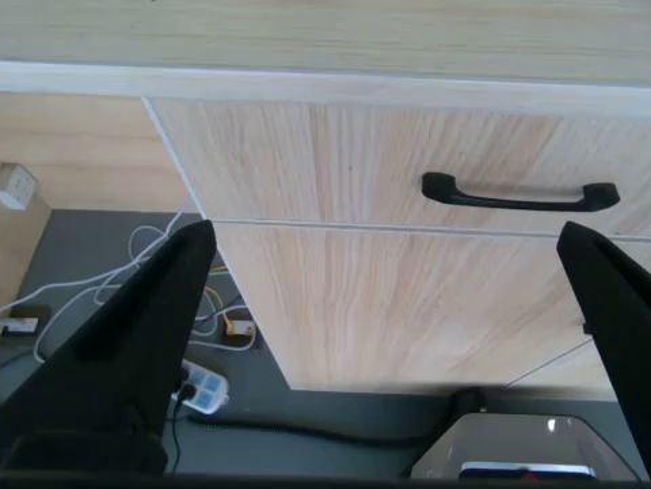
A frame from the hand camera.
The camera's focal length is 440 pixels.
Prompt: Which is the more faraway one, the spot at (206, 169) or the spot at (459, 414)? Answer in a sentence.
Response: The spot at (459, 414) is farther.

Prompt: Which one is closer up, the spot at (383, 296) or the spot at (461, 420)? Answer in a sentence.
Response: The closer one is the spot at (383, 296).

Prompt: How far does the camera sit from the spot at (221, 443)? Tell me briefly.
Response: Estimated at 933 millimeters.

